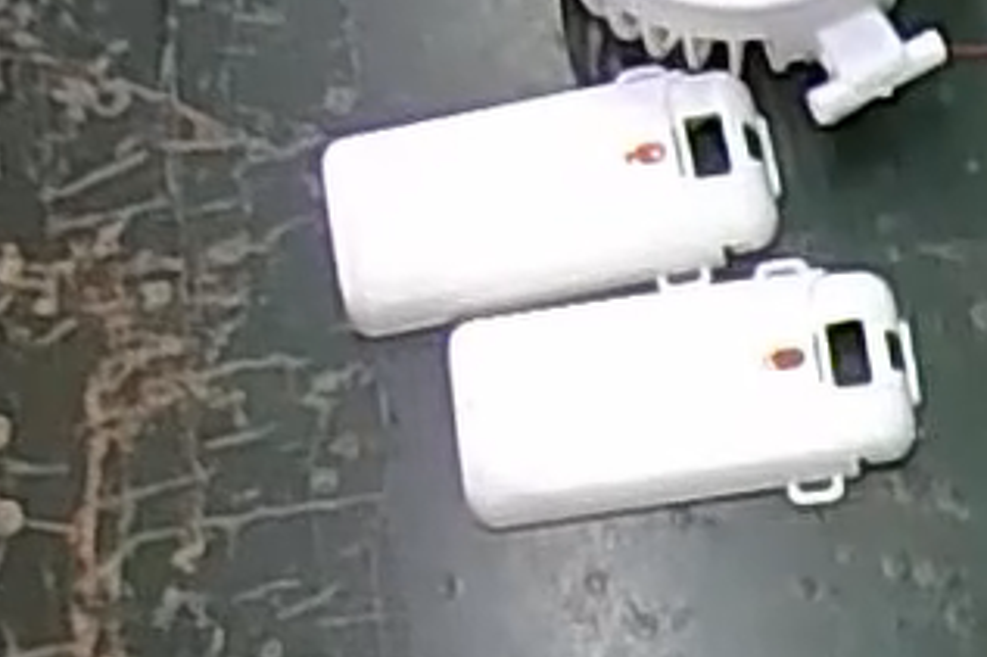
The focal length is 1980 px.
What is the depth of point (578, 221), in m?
0.414
